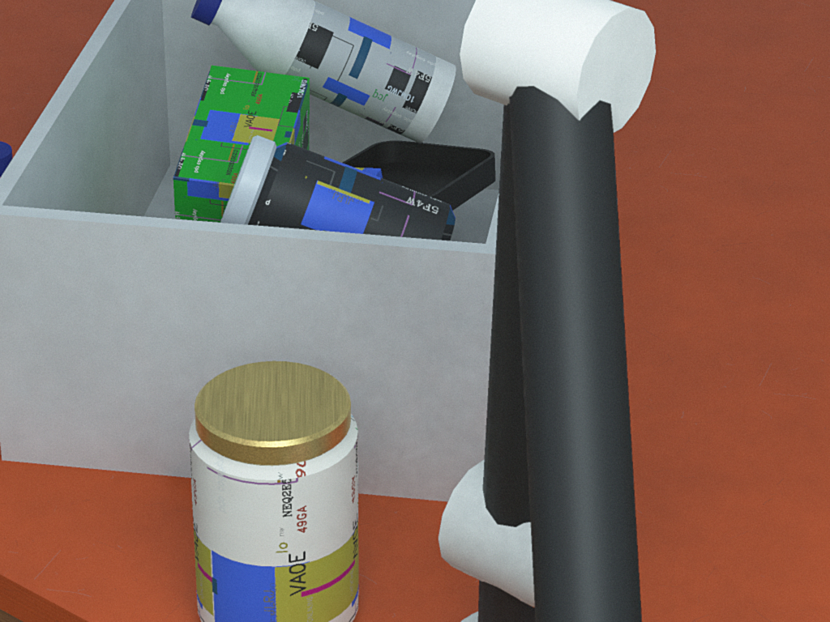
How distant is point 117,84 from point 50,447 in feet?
0.94

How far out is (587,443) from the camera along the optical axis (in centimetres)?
103.8

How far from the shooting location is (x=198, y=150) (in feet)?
5.00

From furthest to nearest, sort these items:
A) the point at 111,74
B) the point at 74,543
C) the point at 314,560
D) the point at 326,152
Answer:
the point at 326,152 → the point at 111,74 → the point at 74,543 → the point at 314,560

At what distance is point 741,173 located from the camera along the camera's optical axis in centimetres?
179.1

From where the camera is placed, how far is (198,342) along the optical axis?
4.585 ft

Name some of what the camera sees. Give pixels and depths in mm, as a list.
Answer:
- bottle (338,60): 1601 mm

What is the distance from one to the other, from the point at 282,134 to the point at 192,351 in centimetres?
19.7

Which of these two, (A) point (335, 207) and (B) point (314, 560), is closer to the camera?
(B) point (314, 560)

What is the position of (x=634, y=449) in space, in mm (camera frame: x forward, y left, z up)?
(1477, -134, -84)

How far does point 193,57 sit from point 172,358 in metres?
0.40

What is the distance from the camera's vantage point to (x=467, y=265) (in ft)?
4.41

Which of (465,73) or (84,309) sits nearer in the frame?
(465,73)

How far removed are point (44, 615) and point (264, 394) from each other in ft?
0.66

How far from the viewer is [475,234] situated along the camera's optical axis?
170.2 cm

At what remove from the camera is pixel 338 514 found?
49.98 inches

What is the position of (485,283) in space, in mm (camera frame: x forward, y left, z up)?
(1349, -40, 15)

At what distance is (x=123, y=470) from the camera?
145.2 centimetres
